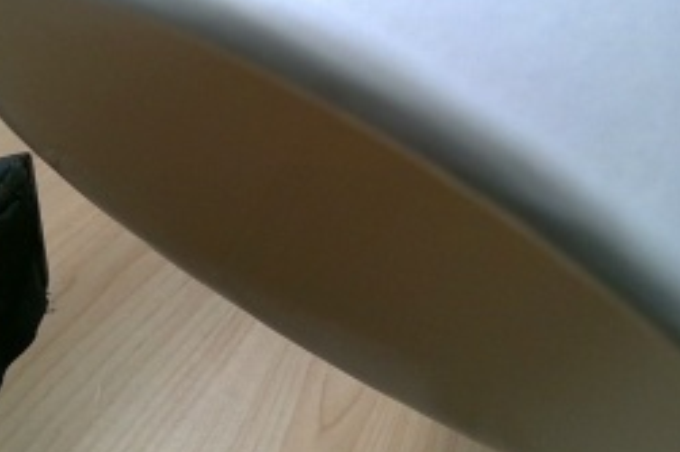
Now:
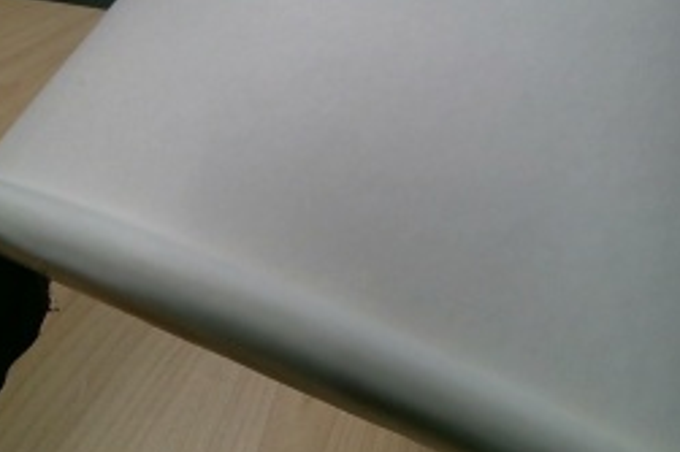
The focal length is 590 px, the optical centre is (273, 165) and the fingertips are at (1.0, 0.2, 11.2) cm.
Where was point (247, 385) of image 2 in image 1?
[264, 406]
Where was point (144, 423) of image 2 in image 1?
[157, 435]
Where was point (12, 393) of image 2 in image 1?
[20, 395]
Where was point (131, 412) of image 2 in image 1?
[144, 423]
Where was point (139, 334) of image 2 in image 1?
[157, 344]
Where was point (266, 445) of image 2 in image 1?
out of view
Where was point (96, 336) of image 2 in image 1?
[113, 342]
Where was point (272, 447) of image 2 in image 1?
out of view
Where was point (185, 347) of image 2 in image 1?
[202, 363]
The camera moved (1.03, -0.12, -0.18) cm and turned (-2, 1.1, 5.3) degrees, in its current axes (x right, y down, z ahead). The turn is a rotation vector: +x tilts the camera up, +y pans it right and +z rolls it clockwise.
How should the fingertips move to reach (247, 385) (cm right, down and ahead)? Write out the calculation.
In image 1: (264, 406)
Lens distortion: small
Without the rotation = (264, 406) rotated by (2, -1.1, -5.3) degrees = (274, 383)
Disparity in x = 274 − 247 = 27 px
Pixels from centre = 274 − 273 = 1 px
Depth = (focal length × move right − pixels from centre × move ahead) / disparity = (590 × 1.03 − 1 × (-0.18)) / 27 = (607.7 − (-0.18)) / 27 = 607.88 / 27 = 22.5 cm
Right of the camera = (x − centre x) × depth / focal length = (247 − 273) × 22.5 / 590 = -1.0 cm
Down from the camera = (y − centre y) × depth / focal length = (385 − 165) × 22.5 / 590 = 8.4 cm
Offset = (right, down, depth) − fingertips = (-1.0, 8.4, 22.5) − (1.0, 0.2, 11.2) = (-2.0, 8.2, 11.3) cm
Between the fingers? no
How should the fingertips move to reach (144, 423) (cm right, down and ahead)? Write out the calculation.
In image 1: (157, 435)
Lens distortion: small
Without the rotation = (157, 435) rotated by (2, -1.1, -5.3) degrees = (171, 421)
Disparity in x = 171 − 144 = 27 px
Pixels from centre = 171 − 273 = -102 px
Depth = (focal length × move right − pixels from centre × move ahead) / disparity = (590 × 1.03 − (-102) × (-0.18)) / 27 = (607.7 − 18.36) / 27 = 589.34 / 27 = 21.8 cm
Right of the camera = (x − centre x) × depth / focal length = (144 − 273) × 21.8 / 590 = -4.8 cm
Down from the camera = (y − centre y) × depth / focal length = (423 − 165) × 21.8 / 590 = 9.5 cm
Offset = (right, down, depth) − fingertips = (-4.8, 9.5, 21.8) − (1.0, 0.2, 11.2) = (-5.8, 9.3, 10.6) cm
Between the fingers? no
